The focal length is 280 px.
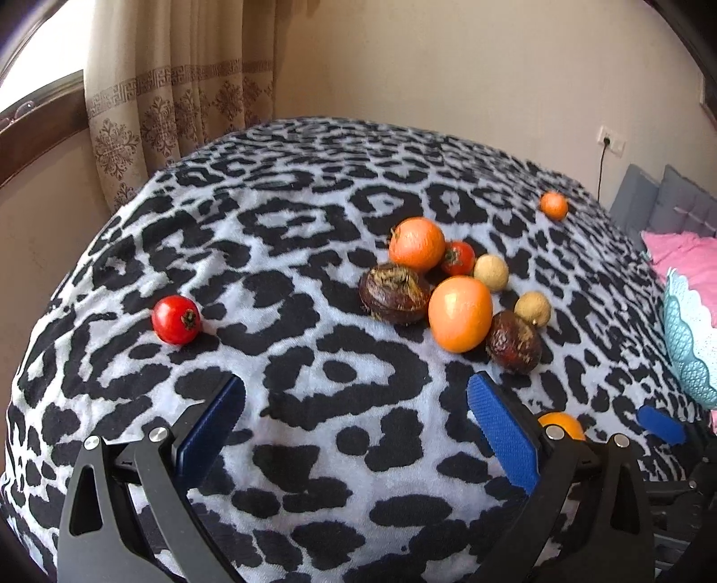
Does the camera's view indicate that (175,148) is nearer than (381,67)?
Yes

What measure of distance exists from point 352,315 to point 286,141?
0.323 m

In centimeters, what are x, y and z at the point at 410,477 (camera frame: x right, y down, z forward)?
(2.4, 8.0, 10.1)

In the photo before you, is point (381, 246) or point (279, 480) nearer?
point (279, 480)

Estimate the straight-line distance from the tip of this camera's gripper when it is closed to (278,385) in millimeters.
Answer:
39

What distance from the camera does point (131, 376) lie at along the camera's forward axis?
111mm

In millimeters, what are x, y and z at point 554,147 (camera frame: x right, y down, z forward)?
(868, -646, 836)

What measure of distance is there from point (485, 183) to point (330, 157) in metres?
0.202

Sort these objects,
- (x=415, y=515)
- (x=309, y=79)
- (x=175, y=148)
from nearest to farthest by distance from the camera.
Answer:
(x=415, y=515)
(x=175, y=148)
(x=309, y=79)

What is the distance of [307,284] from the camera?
17.4 cm

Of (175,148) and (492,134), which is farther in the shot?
(492,134)

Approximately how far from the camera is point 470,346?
137mm

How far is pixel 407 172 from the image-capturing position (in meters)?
0.288

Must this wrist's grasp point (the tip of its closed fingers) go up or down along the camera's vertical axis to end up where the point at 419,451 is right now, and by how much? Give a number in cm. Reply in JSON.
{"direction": "down", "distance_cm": 3.7}

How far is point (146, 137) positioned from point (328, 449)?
69.7 centimetres

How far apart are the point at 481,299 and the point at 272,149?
0.321 meters

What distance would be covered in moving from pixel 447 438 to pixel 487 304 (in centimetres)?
7.2

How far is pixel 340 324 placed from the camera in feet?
0.511

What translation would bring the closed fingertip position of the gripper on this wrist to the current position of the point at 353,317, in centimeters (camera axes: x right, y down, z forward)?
(-0.1, -2.2, 2.9)

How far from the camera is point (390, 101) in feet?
2.971

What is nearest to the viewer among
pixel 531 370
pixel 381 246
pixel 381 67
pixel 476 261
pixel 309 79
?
pixel 531 370

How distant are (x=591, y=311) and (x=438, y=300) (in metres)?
0.177

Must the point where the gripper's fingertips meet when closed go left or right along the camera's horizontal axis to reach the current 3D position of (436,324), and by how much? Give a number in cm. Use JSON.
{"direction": "right", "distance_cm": 4.3}

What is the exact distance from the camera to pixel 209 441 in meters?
0.072

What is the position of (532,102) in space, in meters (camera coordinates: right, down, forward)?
(0.726, -0.794, 0.739)

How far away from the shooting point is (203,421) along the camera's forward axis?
0.072 metres

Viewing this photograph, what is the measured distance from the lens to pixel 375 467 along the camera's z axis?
0.341ft
